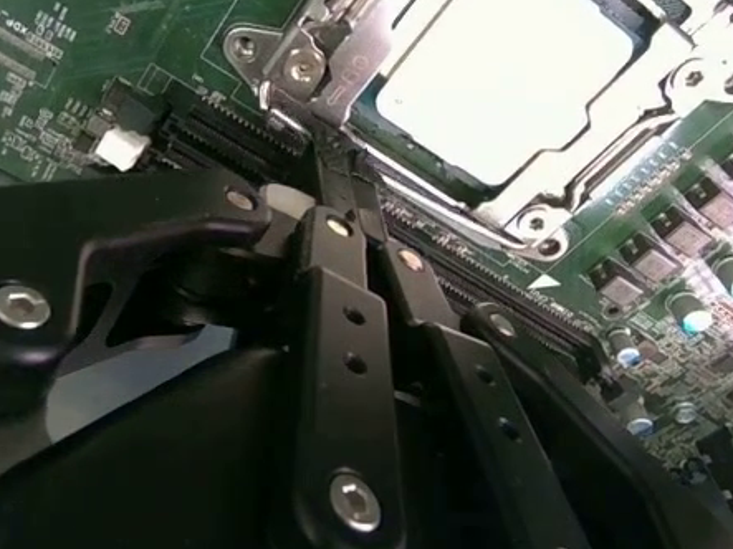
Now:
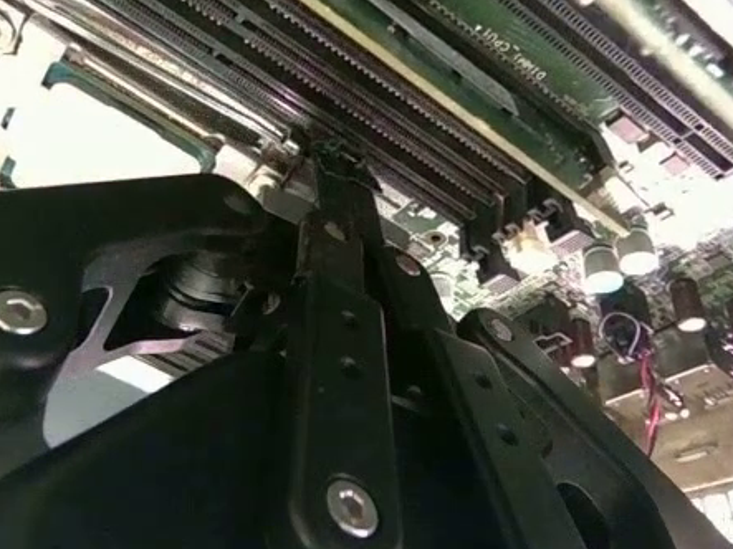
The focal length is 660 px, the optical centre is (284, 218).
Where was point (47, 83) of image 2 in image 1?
out of view
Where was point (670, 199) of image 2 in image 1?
out of view
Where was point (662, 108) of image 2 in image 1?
out of view
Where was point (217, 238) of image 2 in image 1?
on the gripper
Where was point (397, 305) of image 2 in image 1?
on the gripper
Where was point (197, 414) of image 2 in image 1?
on the gripper
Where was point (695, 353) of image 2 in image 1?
out of view
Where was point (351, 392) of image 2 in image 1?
on the gripper
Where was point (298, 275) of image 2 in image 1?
on the gripper
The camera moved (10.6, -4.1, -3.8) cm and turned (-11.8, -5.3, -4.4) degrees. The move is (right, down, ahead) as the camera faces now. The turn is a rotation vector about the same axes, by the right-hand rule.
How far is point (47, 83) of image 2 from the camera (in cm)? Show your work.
Match in image 1: out of view, so can't triangulate
Depth ≈ 14.5 cm
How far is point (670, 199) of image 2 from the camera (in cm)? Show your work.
Match in image 1: out of view, so can't triangulate
Depth ≈ 14.5 cm
